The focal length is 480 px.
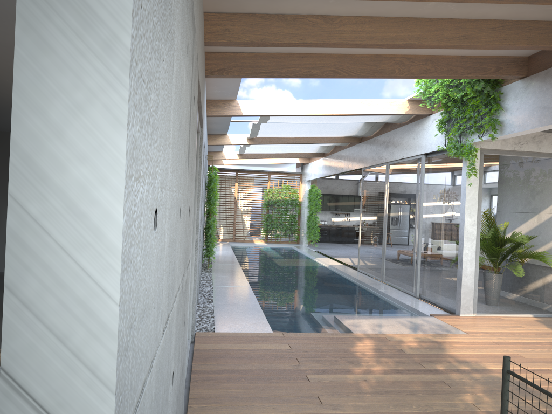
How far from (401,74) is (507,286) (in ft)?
13.2

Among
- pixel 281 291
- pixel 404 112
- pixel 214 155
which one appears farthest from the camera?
pixel 214 155

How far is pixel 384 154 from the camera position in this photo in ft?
36.3

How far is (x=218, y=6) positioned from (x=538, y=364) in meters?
4.98

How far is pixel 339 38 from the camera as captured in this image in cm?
462

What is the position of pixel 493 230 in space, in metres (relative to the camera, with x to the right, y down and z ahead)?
(3.47, 0.38, 7.63)

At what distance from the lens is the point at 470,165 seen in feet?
23.3

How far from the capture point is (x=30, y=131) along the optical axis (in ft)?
1.93

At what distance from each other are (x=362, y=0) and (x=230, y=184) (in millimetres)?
16999

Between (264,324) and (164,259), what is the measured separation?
215 inches

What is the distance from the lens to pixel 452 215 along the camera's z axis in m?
8.07

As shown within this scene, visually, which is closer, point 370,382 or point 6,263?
point 6,263

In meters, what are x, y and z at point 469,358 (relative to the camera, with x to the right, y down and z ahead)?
(2.16, 1.69, 5.33)

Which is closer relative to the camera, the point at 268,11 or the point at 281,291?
the point at 268,11

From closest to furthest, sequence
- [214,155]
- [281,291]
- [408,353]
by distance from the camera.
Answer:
[408,353], [281,291], [214,155]

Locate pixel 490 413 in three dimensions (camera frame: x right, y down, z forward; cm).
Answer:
(174, 167, 387)

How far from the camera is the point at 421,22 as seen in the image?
4730 millimetres

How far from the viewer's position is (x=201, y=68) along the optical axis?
12.2 feet

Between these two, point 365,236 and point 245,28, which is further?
point 365,236

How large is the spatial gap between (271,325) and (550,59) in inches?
194

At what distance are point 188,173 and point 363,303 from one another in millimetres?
6844

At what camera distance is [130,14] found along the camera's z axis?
1.98 ft

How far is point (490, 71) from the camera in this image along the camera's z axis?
611 cm
